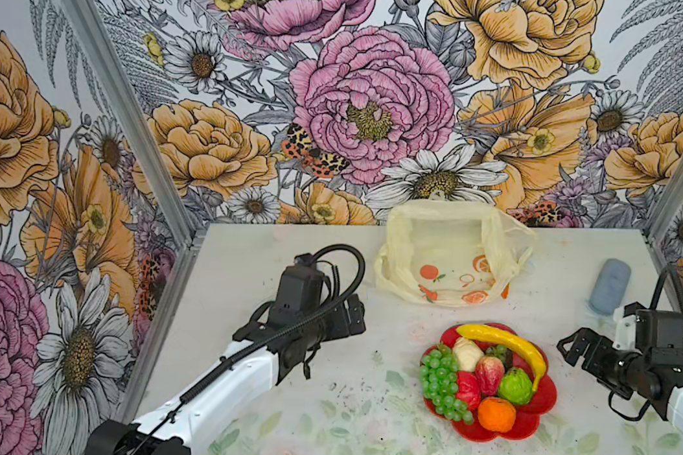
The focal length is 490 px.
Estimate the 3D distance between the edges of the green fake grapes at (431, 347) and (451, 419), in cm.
13.6
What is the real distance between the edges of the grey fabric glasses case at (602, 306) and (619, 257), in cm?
14.3
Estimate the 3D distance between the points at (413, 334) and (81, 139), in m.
0.72
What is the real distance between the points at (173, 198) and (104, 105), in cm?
26.4
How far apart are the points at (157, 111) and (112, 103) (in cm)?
8.6
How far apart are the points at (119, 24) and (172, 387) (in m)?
0.68
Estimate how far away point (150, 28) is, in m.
0.89
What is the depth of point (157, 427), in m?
0.46
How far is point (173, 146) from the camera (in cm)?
108.4
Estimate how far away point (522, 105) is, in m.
1.02
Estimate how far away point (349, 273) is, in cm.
115.6
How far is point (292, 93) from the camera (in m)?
0.99
